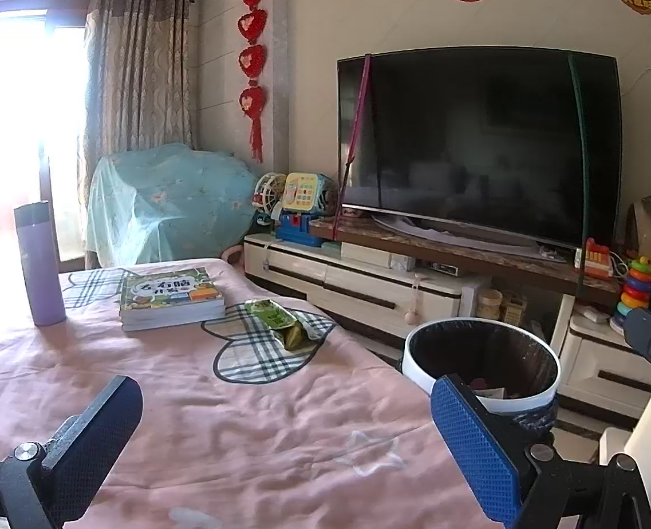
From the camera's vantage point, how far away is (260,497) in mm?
214

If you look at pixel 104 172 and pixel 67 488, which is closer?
pixel 67 488

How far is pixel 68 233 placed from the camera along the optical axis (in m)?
2.08

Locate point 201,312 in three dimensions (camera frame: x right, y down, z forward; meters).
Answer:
(-0.179, 0.069, 0.489)

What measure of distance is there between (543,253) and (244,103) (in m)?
1.77

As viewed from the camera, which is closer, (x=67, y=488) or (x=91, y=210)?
(x=67, y=488)

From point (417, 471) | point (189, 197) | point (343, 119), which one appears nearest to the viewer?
point (417, 471)

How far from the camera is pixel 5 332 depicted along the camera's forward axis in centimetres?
37.3

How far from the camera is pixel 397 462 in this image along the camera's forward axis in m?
0.25

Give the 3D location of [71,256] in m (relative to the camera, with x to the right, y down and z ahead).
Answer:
(-1.876, -0.079, 2.136)

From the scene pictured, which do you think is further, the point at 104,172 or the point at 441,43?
the point at 104,172

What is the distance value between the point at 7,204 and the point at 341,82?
2.61 metres

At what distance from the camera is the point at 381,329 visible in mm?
1386

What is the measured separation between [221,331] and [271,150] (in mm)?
1712

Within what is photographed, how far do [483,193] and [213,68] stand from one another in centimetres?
218.5

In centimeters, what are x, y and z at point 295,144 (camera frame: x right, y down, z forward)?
(-16.3, -70.4, 198.8)

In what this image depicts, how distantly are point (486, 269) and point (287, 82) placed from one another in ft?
5.09

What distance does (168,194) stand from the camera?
1.74 meters

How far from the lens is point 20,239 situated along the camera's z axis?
384mm

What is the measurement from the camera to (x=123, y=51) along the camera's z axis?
189.5cm

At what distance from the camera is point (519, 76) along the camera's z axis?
1.01 m

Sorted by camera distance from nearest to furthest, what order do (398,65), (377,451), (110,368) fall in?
(377,451) < (110,368) < (398,65)

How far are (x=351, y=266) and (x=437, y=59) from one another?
3.066ft
